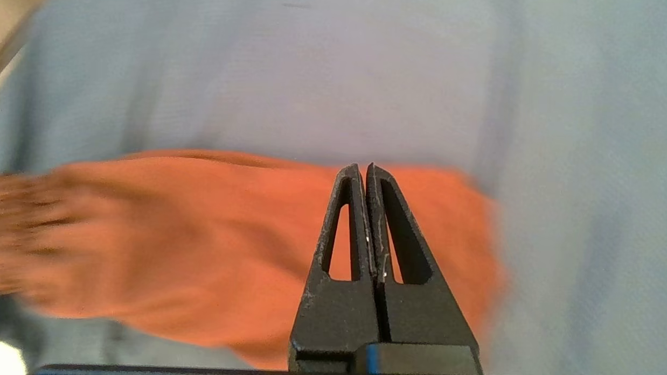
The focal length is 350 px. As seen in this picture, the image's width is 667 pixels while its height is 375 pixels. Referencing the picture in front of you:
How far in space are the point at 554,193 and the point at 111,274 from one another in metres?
0.440

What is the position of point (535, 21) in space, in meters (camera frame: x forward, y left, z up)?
(0.434, -0.258, 0.212)

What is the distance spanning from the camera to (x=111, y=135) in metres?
0.390

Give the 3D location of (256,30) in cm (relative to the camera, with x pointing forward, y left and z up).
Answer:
(42.8, 9.8, 19.7)

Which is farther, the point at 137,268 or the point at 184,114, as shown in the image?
the point at 184,114

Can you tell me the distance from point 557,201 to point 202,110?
1.362ft

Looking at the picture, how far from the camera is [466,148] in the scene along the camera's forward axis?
0.389 metres

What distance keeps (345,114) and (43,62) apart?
37.4cm

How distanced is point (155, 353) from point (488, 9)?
56.6 centimetres

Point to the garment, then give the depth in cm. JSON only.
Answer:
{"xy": [202, 235], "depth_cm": 33.8}

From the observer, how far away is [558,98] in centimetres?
40.3

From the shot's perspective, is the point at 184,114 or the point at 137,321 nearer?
the point at 137,321

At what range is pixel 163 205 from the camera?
33.0 cm

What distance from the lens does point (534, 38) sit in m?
0.427

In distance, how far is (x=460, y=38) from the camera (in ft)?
1.402

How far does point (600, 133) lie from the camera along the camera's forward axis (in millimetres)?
391

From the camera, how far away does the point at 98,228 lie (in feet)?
0.928
